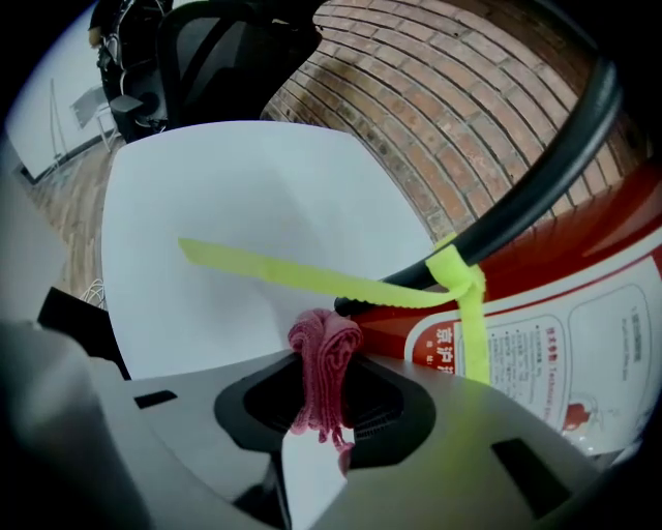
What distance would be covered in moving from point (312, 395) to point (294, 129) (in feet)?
1.48

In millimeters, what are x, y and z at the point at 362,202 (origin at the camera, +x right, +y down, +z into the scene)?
(70, -136, 283)

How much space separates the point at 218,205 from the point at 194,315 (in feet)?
0.42

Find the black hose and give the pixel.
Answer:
(547, 167)

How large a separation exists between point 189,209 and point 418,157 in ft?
1.60

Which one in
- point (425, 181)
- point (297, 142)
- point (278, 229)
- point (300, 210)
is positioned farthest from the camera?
point (425, 181)

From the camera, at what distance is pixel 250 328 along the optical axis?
0.458 ft

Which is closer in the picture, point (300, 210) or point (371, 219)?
point (300, 210)

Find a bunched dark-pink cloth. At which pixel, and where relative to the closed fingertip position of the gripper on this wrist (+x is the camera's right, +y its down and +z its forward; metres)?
[322,348], offset (0.005, -0.009, -0.021)

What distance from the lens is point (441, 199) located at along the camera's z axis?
322 millimetres

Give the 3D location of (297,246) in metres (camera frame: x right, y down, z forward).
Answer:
(-0.036, -0.032, 0.190)

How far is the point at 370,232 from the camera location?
0.861 feet

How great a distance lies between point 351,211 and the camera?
25.8 centimetres

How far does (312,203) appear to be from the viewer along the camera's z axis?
22.5 cm

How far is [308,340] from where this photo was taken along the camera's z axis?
0.298 feet

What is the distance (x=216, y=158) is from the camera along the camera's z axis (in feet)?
0.57

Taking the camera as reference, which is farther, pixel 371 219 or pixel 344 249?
pixel 371 219

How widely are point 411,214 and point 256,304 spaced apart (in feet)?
1.36

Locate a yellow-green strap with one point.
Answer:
[299, 273]

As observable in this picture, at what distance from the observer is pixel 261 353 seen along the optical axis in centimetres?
13.6

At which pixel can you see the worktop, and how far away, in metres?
[228, 196], 0.168 metres
